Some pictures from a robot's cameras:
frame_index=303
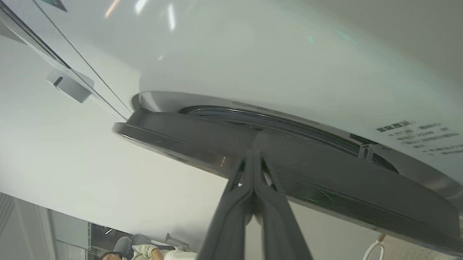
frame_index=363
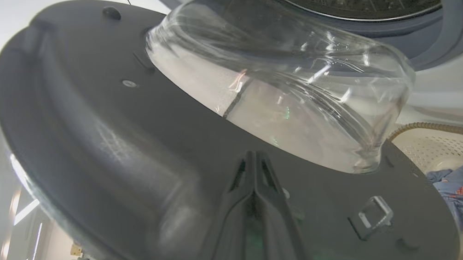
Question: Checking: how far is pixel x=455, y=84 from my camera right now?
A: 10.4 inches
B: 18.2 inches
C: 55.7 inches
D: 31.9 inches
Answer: A

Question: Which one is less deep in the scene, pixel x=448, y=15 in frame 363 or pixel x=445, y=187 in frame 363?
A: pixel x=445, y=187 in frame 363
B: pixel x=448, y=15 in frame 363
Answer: B

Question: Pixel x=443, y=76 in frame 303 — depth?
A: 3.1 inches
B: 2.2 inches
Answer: A

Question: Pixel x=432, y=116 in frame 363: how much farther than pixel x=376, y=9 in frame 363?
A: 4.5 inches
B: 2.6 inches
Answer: B

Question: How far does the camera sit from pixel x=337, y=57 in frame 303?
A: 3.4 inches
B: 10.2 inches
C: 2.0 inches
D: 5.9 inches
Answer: A

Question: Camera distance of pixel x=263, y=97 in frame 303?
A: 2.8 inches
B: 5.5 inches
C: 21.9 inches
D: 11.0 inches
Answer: B

